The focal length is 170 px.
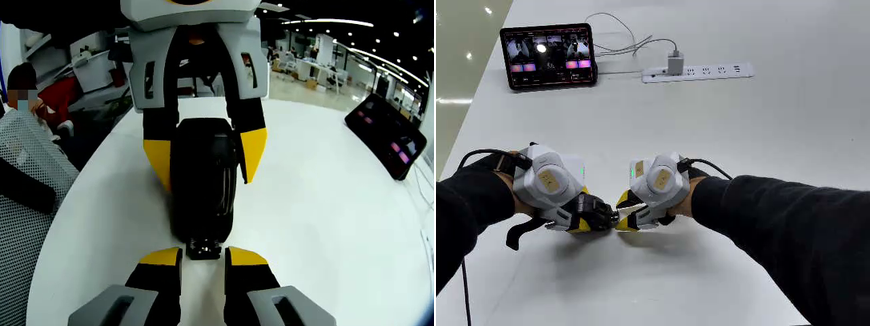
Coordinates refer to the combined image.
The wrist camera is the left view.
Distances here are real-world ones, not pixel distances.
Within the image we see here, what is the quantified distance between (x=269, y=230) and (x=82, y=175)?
10.48 inches

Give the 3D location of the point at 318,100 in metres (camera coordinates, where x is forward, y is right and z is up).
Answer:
(2.515, 1.842, 1.113)

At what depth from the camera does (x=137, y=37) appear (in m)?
0.09

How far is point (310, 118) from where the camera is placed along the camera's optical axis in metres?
0.34

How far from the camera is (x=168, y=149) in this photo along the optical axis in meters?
0.12

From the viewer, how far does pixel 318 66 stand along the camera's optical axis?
2948 millimetres

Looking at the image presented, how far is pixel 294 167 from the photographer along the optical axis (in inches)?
8.28

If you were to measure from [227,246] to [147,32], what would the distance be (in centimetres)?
18.4

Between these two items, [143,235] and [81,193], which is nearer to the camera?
[143,235]

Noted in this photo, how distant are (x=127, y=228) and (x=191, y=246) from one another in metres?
0.07

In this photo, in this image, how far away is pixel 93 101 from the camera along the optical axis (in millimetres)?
878

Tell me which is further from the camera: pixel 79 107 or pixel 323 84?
pixel 323 84

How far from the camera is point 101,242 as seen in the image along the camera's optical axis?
12.8cm

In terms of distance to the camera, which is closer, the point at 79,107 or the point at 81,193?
the point at 81,193

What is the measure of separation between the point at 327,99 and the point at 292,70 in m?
1.51

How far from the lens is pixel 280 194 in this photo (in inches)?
7.06

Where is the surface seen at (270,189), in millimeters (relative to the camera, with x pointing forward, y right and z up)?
(185, 61, -31)
